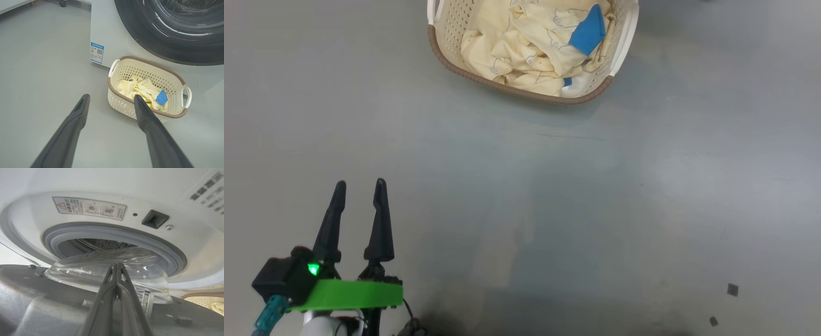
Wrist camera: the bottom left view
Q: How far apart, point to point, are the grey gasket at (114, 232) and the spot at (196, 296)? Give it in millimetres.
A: My estimate is 432 millimetres.
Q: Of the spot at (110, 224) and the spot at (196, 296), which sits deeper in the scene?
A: It's the spot at (196, 296).
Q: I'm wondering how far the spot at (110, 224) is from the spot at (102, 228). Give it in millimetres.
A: Close to 14 millimetres.
